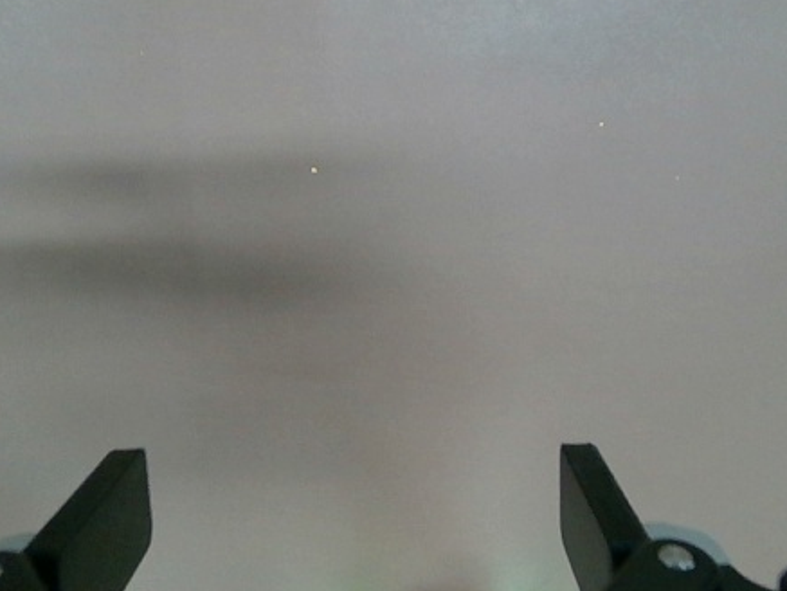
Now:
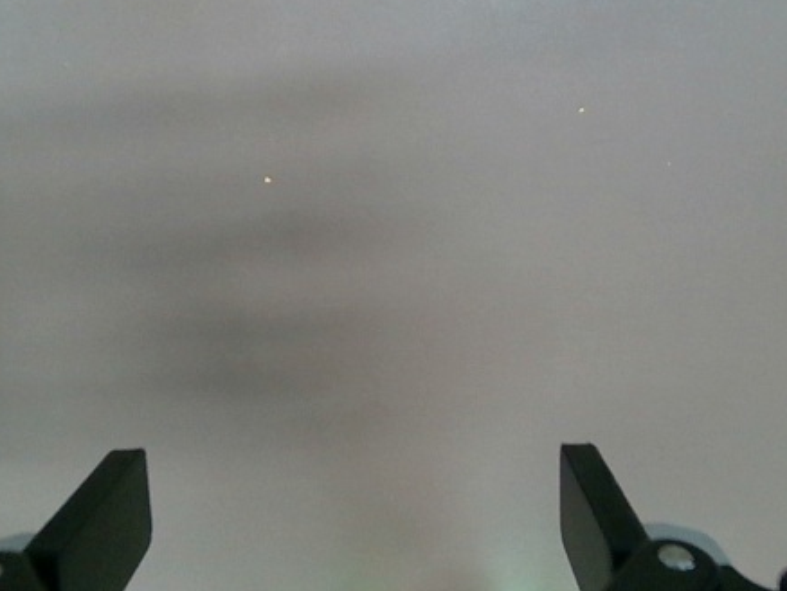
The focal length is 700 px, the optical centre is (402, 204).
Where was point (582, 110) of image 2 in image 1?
[602, 124]
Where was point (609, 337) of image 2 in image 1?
[615, 337]
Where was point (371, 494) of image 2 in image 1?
[384, 477]
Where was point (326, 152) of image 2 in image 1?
[369, 147]
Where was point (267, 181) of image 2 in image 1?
[313, 170]
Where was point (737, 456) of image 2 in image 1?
[729, 459]
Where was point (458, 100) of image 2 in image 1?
[491, 107]
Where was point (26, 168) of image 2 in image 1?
[93, 144]
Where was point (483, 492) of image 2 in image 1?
[489, 482]
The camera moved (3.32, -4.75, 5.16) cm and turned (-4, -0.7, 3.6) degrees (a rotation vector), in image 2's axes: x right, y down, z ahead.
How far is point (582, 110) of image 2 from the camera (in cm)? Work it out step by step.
Match in image 1: (602, 124)
Lens distortion: small
With the camera's turn undone = (602, 124) rotated by (4, 0.7, -3.6) degrees = (607, 61)
Parallax in y = 61 - 110 = -49 px
Pixels from centre = 61 - 204 = -143 px
Depth = (focal length · move down - pixels from centre · move ahead) / parallax = (700 · (-4.75) - (-143) · 5.16) / (-49) = (-3325 - (-737.88)) / (-49) = -2587.12 / (-49) = 52.8 cm
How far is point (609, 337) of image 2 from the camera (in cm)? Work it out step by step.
Match in image 1: (615, 337)
Lens distortion: small
With the camera's turn undone = (615, 337) rotated by (4, 0.7, -3.6) degrees = (629, 274)
Parallax in y = 274 - 337 = -63 px
Pixels from centre = 274 - 204 = 70 px
Depth = (focal length · move down - pixels from centre · move ahead) / parallax = (700 · (-4.75) - 70 · 5.16) / (-63) = (-3325 - 361.2) / (-63) = -3686.2 / (-63) = 58.5 cm
